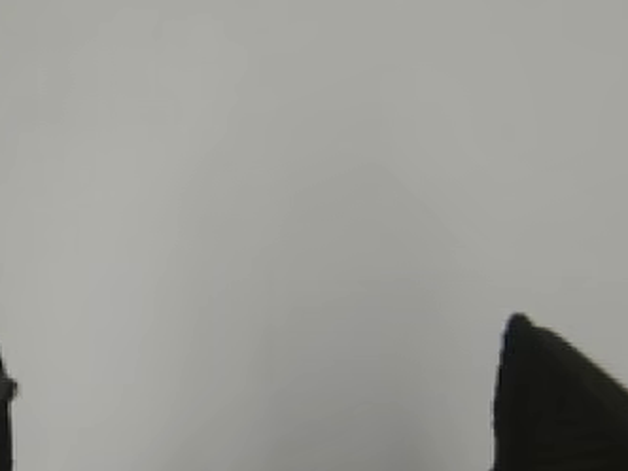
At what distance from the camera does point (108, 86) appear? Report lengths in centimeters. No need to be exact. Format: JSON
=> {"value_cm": 43}
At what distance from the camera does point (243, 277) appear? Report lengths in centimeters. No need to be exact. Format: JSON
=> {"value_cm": 38}
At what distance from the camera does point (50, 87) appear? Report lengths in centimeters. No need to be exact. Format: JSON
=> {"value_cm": 43}
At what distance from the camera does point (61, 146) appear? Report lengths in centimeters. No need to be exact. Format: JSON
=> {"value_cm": 41}
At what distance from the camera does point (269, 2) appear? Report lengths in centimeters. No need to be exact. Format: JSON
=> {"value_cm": 47}
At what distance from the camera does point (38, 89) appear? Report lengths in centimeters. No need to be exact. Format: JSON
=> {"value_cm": 43}
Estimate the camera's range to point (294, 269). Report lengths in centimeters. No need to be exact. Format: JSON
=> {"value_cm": 39}
